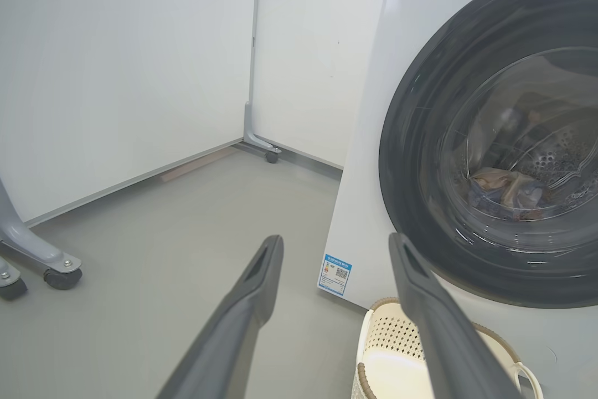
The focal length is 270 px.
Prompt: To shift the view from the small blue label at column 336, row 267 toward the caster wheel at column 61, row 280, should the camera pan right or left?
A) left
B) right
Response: A)

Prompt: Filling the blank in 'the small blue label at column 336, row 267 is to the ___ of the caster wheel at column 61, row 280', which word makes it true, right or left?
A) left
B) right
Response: B)

